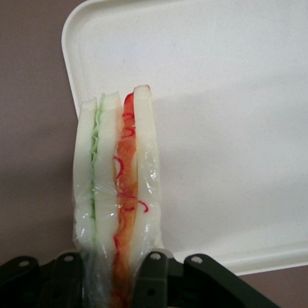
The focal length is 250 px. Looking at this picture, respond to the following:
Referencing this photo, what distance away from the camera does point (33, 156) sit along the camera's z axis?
0.239 m

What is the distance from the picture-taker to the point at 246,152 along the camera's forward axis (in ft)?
0.780

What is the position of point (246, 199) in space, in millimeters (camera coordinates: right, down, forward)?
(91, 45, 245)

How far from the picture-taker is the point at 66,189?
24.5 centimetres

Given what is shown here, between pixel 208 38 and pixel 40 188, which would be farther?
pixel 40 188

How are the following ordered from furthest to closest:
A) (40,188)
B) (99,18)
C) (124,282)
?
(40,188)
(99,18)
(124,282)

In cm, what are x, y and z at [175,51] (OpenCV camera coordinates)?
(1.9, -9.1, 22.2)

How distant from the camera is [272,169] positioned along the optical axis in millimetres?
241

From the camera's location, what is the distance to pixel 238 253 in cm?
25.5

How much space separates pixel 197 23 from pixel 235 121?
0.093 m

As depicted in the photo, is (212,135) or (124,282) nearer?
(124,282)

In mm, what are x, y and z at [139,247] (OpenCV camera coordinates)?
(-7, 48, 125)

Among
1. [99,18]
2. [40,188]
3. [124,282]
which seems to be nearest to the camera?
[124,282]

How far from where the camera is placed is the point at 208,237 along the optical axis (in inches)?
9.90

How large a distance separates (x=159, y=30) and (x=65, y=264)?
0.197 metres

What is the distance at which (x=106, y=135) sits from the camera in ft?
0.532

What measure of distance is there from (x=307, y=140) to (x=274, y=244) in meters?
0.109

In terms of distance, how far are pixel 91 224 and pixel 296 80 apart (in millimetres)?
215

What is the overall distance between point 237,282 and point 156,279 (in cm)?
3.3

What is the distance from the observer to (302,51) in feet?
0.732

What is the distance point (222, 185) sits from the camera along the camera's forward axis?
24.3 centimetres
